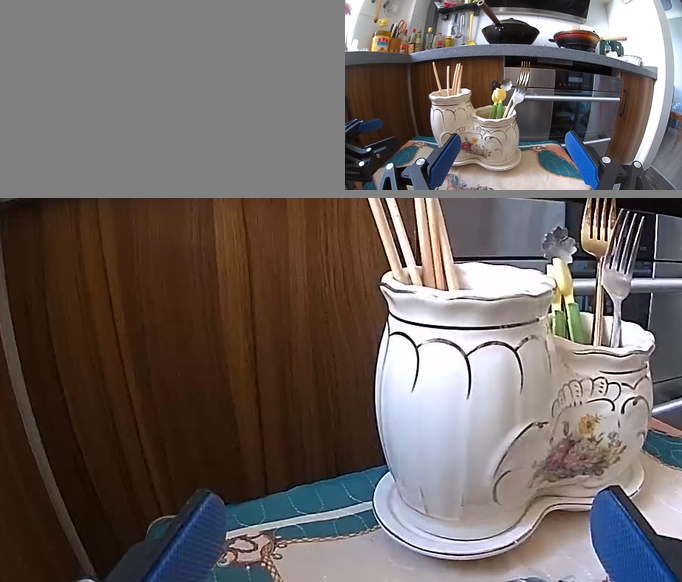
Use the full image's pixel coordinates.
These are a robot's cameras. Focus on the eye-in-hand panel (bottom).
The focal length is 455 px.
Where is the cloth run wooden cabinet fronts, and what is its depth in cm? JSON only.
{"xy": [115, 329], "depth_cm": 40.2}
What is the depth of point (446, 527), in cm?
23.0
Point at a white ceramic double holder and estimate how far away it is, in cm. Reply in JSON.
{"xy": [485, 417], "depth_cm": 19.4}
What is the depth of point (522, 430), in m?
0.200
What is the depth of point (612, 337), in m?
0.274
